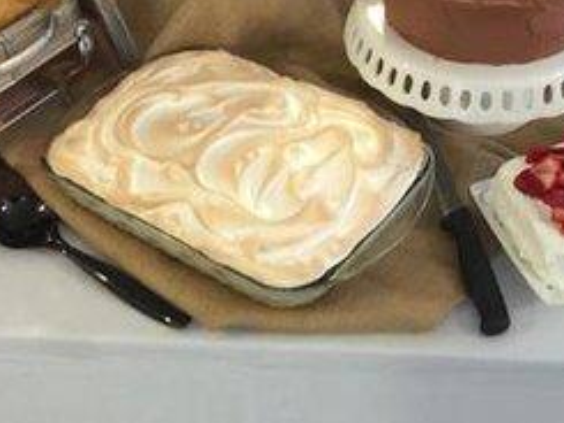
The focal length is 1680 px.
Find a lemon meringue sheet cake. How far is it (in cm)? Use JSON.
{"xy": [240, 162], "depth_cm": 167.0}
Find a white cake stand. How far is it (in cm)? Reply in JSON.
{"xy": [479, 81], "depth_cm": 167.6}
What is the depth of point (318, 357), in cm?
161.6
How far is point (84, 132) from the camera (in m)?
1.727
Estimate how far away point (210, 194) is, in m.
1.646
